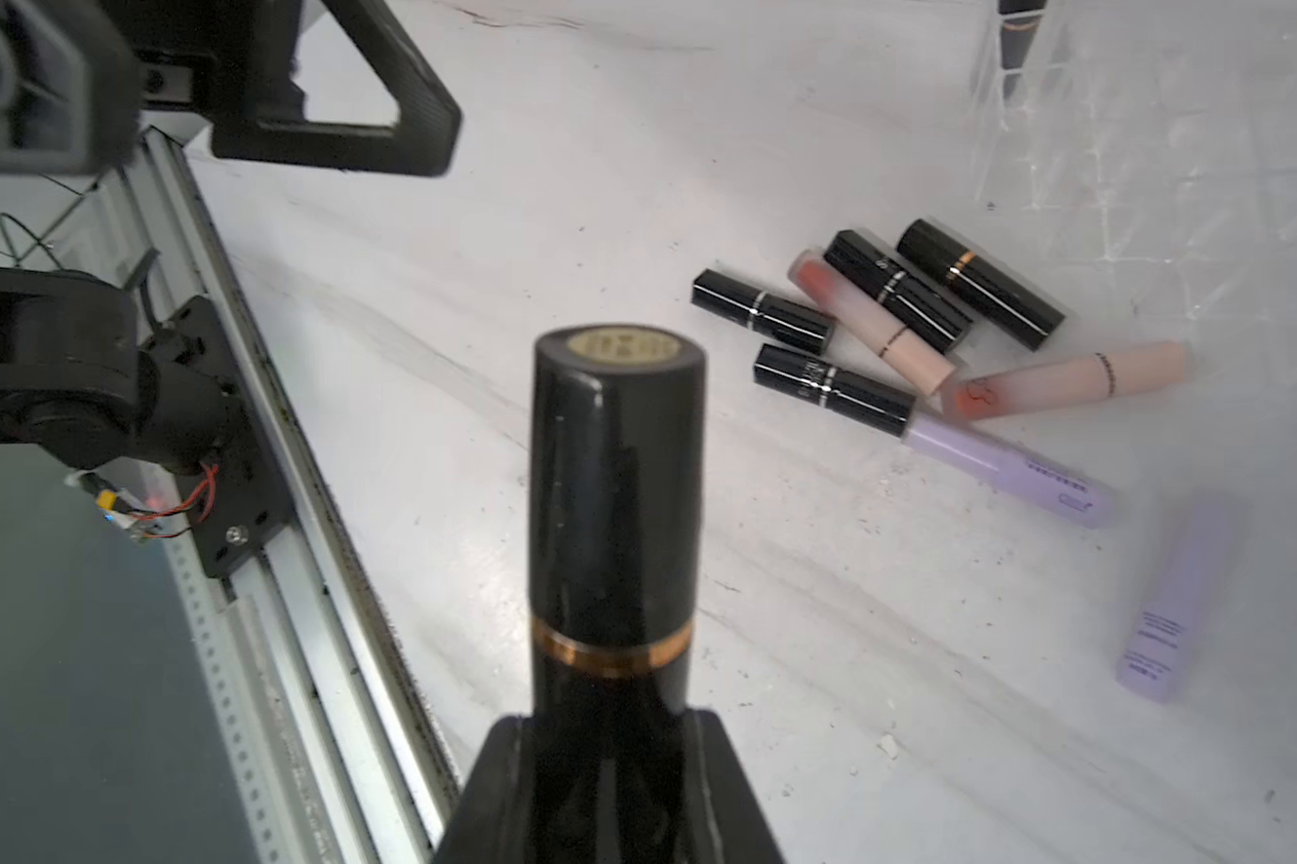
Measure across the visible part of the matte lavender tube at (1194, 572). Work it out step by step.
True span ~ 8.4 cm
Opposite edges: (1139, 695), (1227, 499)
Span in pixels = sqrt((1227 - 1139)**2 + (695 - 499)**2) = 215 px
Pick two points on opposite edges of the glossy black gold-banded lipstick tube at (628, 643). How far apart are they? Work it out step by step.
True span ~ 1.9 cm
Opposite edges: (531, 640), (689, 646)
Span in pixels = sqrt((689 - 531)**2 + (646 - 640)**2) = 158 px
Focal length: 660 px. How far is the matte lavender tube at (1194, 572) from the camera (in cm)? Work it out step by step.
Depth = focal length * true span / span in pixels = 660 * 8.4 / 215 = 25.8 cm
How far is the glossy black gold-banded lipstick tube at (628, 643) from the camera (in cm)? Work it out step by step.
Depth = focal length * true span / span in pixels = 660 * 1.9 / 158 = 7.9 cm
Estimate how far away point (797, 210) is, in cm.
37.3
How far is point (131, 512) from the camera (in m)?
0.432
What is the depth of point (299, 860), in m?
0.353
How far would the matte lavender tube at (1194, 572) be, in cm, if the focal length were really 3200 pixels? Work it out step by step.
Depth = focal length * true span / span in pixels = 3200 * 8.4 / 215 = 125.0 cm
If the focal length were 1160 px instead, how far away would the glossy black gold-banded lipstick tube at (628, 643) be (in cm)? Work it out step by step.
Depth = focal length * true span / span in pixels = 1160 * 1.9 / 158 = 13.9 cm
